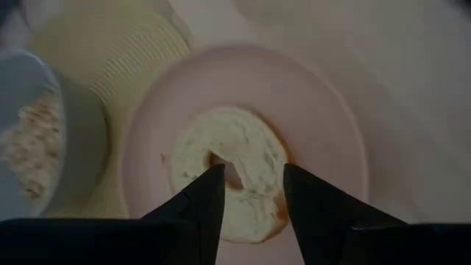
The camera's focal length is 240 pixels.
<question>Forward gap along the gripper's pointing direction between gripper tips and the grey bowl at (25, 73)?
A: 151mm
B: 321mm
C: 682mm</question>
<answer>A</answer>
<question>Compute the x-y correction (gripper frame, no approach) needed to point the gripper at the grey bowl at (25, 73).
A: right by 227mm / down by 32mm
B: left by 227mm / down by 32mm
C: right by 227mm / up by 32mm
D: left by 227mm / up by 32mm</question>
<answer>D</answer>
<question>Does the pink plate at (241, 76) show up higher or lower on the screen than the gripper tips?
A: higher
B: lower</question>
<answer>A</answer>
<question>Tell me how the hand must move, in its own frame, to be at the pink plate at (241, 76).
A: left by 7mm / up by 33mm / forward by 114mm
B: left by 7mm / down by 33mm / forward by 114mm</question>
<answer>A</answer>
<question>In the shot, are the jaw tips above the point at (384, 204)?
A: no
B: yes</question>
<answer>B</answer>
